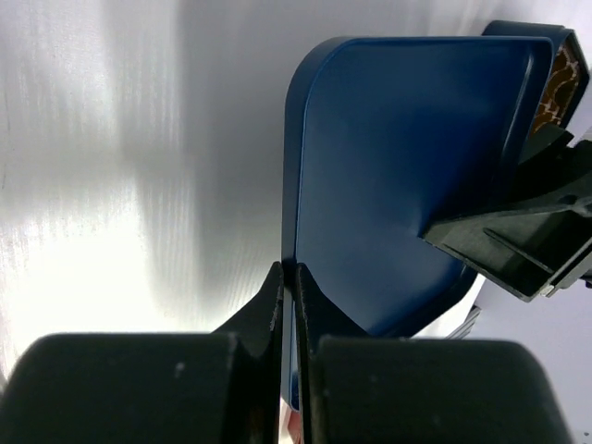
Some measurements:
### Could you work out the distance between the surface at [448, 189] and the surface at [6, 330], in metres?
0.235 m.

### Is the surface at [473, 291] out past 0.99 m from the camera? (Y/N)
N.

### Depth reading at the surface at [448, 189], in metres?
0.224 m.

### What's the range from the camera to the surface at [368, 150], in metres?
0.162 m.

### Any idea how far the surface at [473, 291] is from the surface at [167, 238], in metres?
0.722 m.

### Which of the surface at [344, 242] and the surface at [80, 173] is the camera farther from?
The surface at [344, 242].

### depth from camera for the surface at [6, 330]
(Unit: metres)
0.146 m.

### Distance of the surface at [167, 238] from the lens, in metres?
0.180 m.

